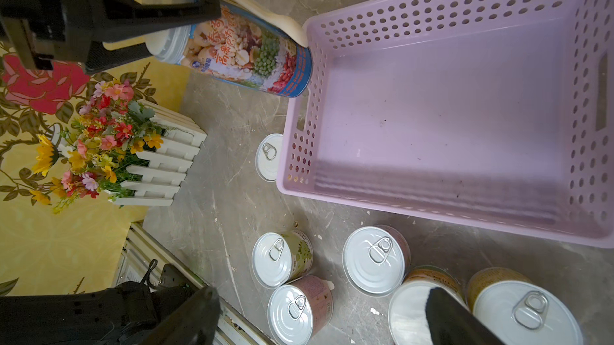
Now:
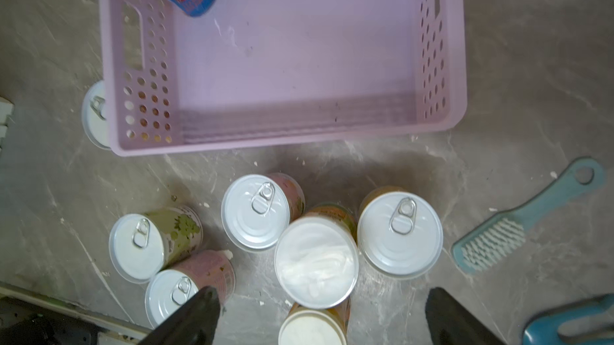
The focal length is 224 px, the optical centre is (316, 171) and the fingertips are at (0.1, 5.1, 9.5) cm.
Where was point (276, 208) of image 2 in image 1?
[391, 261]
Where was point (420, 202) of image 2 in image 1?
[554, 301]
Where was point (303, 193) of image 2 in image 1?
[409, 251]
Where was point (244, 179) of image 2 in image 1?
[365, 228]
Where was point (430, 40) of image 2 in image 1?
[587, 147]
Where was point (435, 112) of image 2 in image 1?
[588, 220]
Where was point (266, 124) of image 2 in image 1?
[386, 185]
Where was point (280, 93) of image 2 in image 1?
[404, 160]
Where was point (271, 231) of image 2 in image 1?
[383, 281]
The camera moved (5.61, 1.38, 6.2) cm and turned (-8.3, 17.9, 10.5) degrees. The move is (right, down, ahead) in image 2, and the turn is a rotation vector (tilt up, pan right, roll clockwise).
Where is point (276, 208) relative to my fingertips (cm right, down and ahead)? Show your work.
In image 1: (391, 261)
Lens distortion: small
Corrected for the turn = (391, 261) rotated by (8.3, -17.9, -10.5) degrees = (328, 214)
Parallax in x = 328 - 276 = 52 px
Pixels from centre = 328 - 316 = 12 px
Depth = (focal length * move right - pixels from centre * move ahead) / parallax = (224 * 5.61 - 12 * 6.2) / 52 = (1256.64 - 74.4) / 52 = 1182.24 / 52 = 22.7 cm
Right of the camera ~ -4.1 cm
Down from the camera ~ 3.5 cm
From the fingertips = (right, down, depth) - fingertips = (-4.1, 3.5, 22.7) - (0.1, 5.1, 9.5) = (-4.2, -1.6, 13.2) cm
Between the fingers? no
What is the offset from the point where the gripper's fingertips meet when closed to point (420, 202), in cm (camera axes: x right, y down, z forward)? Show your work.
In image 1: (554, 301)
Lens distortion: small
Corrected for the turn = (554, 301) rotated by (8.3, -17.9, -10.5) degrees = (443, 211)
Parallax in x = 443 - 420 = 23 px
Pixels from centre = 443 - 316 = 127 px
Depth = (focal length * move right - pixels from centre * move ahead) / parallax = (224 * 5.61 - 127 * 6.2) / 23 = (1256.64 - 787.4) / 23 = 469.24 / 23 = 20.4 cm
Right of the camera ~ 9.4 cm
Down from the camera ~ 2.7 cm
From the fingertips = (right, down, depth) - fingertips = (9.4, 2.7, 20.4) - (0.1, 5.1, 9.5) = (9.3, -2.4, 10.9) cm
Between the fingers? no
